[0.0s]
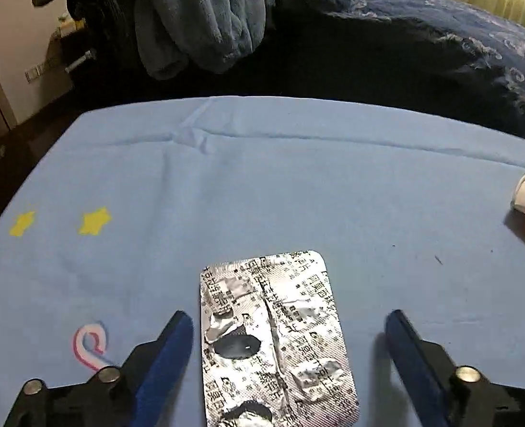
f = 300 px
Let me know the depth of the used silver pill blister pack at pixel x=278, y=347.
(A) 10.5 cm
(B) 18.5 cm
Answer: A
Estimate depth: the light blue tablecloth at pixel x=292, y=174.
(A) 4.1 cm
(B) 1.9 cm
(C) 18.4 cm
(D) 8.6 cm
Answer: C
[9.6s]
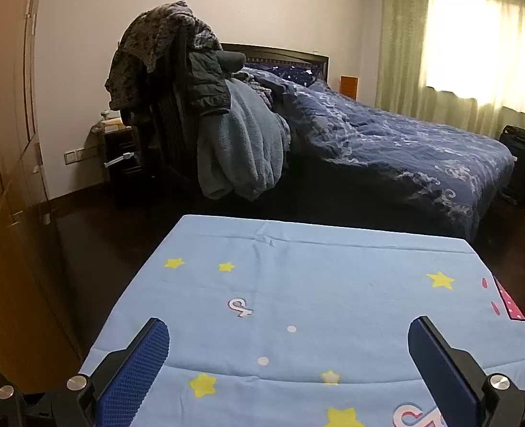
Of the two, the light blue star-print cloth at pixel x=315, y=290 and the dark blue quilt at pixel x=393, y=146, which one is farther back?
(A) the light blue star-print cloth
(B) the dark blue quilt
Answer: B
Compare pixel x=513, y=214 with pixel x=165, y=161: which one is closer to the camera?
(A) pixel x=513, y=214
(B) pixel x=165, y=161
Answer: B
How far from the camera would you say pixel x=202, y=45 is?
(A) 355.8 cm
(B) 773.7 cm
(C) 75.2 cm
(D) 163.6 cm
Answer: C
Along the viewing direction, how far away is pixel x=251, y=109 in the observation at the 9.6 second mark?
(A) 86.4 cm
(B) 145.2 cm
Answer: A
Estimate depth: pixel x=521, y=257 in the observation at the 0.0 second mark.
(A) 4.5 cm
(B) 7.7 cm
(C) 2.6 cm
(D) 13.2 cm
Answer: D
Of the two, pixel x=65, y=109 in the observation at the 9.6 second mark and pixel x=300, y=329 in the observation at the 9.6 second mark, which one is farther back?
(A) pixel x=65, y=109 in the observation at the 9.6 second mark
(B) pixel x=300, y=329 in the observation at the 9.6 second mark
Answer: A
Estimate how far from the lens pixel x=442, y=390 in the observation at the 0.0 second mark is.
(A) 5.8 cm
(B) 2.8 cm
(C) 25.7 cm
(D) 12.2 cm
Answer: A
